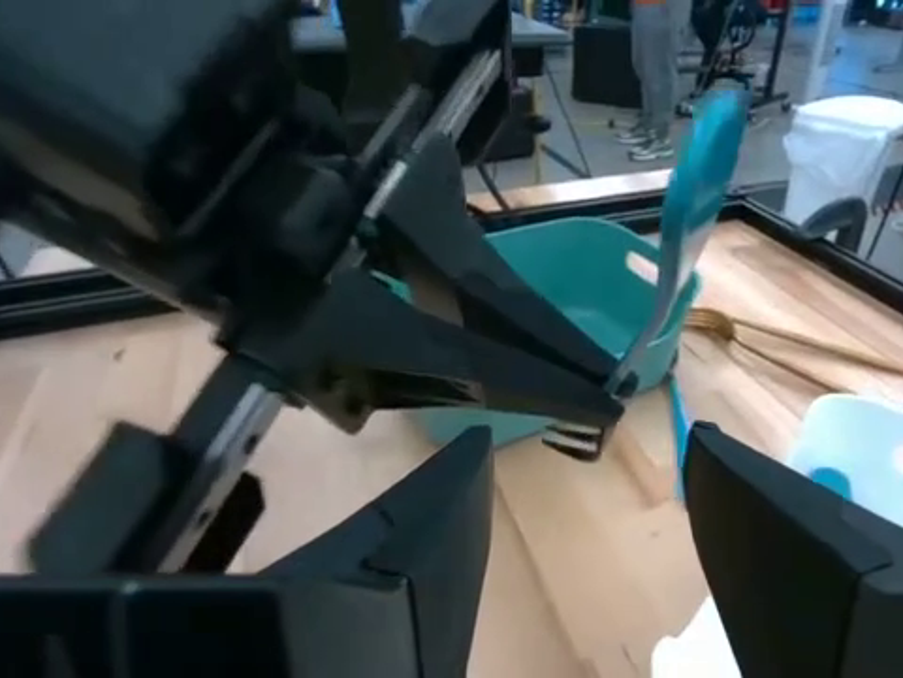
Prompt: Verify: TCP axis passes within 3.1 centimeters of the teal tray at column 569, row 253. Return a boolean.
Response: false

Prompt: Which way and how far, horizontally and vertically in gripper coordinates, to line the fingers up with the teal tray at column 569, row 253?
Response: right: 1.2 centimeters, down: 4.8 centimeters

